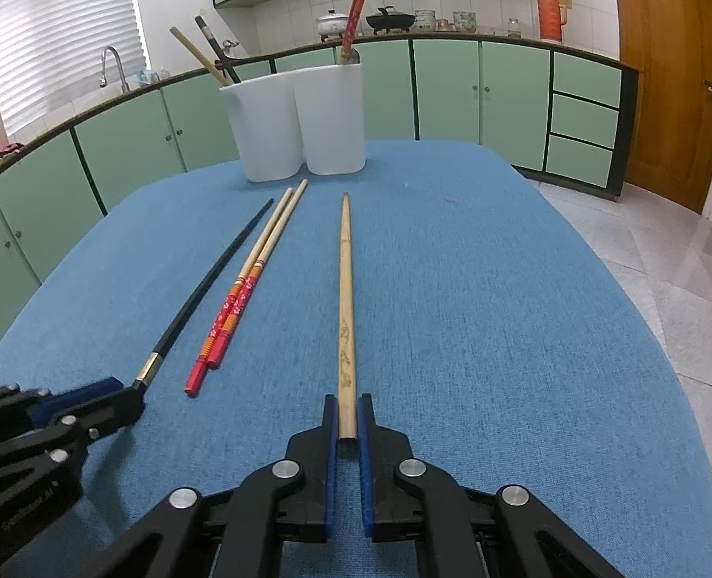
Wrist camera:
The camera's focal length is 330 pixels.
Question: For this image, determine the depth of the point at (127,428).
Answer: 12.6 cm

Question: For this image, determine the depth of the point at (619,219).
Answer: 124.5 cm

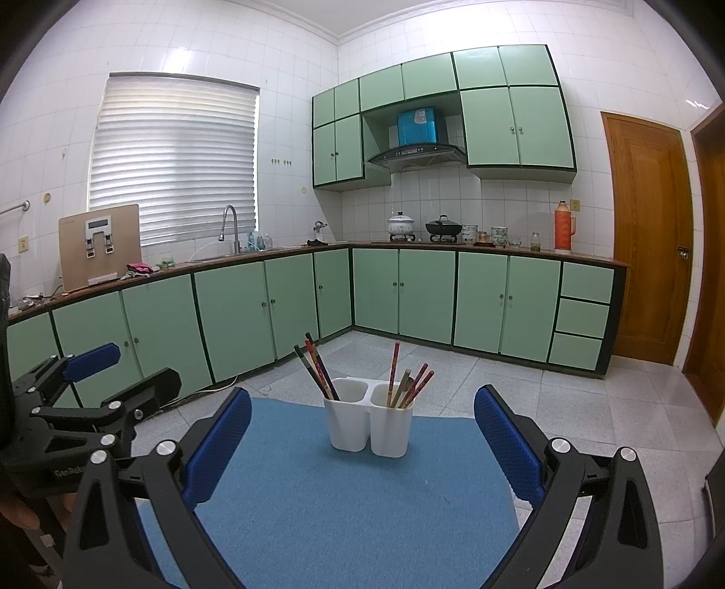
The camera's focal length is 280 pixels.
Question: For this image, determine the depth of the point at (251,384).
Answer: 160.4 cm

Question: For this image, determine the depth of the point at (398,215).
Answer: 225.6 cm

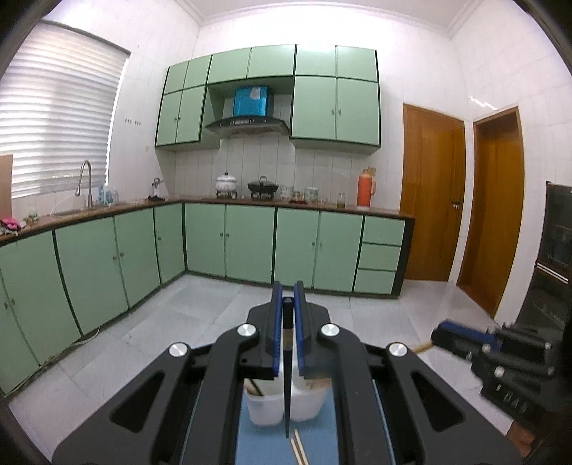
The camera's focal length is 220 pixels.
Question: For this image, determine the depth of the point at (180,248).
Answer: 198.7 cm

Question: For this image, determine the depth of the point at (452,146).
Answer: 188.5 cm

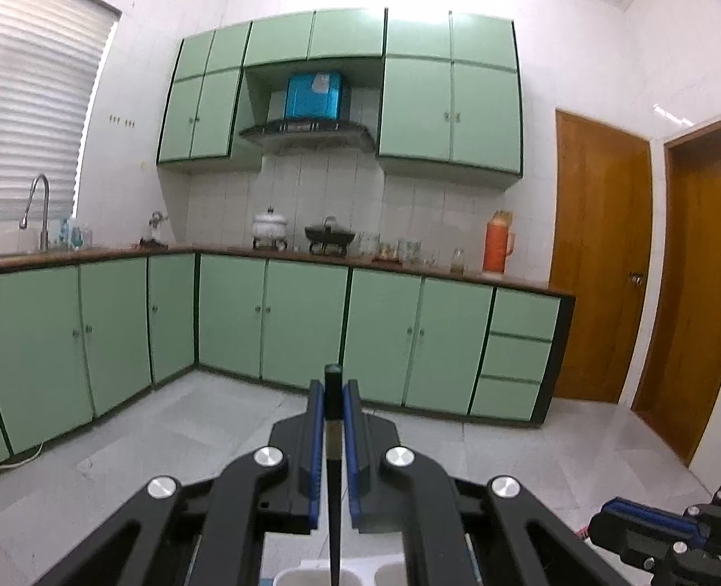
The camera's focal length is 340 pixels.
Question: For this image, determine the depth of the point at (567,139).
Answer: 190.0 cm

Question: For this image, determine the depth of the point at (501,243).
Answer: 164.6 cm

